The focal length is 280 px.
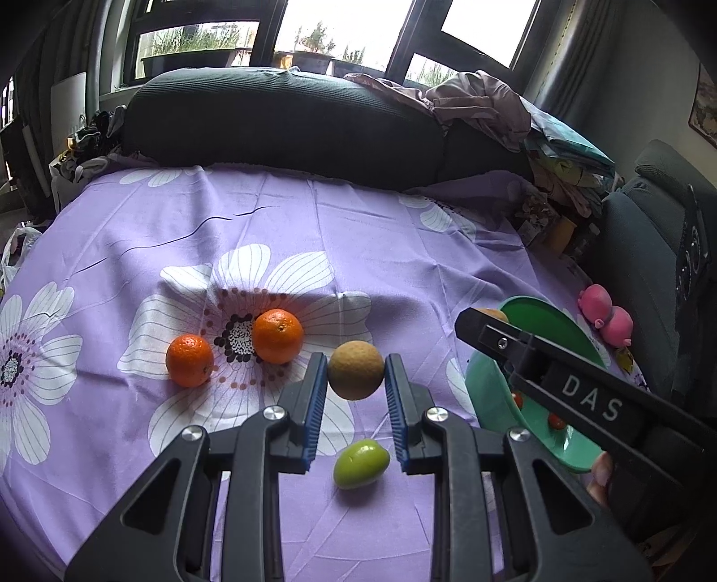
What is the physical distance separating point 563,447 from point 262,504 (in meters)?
0.329

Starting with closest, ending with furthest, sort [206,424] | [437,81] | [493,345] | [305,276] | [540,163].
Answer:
[493,345], [206,424], [305,276], [540,163], [437,81]

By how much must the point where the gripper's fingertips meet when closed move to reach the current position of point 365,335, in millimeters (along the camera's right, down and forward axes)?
(6, 6, 134)

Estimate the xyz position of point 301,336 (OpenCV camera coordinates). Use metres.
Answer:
(-0.048, 0.036, 0.223)

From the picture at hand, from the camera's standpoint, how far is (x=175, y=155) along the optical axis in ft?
1.384

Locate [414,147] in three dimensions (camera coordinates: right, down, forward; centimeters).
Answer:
(11.9, -31.9, 53.3)

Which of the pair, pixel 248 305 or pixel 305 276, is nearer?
pixel 248 305

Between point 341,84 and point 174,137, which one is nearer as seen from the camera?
point 174,137

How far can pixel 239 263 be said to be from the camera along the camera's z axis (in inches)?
10.55

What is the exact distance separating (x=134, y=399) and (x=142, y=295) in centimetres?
10.1

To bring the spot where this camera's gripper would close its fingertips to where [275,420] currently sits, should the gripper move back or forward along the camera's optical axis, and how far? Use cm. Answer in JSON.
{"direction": "back", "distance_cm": 5.8}

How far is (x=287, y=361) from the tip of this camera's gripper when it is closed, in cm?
11.2

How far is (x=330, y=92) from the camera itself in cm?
45.2

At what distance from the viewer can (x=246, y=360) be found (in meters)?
0.222

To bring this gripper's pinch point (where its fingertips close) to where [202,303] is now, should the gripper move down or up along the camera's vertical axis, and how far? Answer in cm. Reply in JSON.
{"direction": "up", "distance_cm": 2.5}

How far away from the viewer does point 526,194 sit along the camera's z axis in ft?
1.816

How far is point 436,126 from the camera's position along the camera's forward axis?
0.526 meters

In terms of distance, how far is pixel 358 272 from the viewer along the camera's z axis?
0.310 m

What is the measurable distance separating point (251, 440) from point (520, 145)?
0.779 meters

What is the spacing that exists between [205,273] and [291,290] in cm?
9.5

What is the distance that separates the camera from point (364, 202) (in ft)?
1.529

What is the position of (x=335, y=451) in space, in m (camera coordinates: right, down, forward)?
(-0.019, 0.124, 0.189)

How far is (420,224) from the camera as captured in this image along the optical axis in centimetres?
46.0

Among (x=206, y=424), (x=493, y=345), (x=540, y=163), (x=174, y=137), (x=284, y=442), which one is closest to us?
(x=284, y=442)

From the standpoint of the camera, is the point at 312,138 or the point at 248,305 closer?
the point at 248,305

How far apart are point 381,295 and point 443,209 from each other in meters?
0.340

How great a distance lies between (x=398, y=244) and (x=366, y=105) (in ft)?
1.081
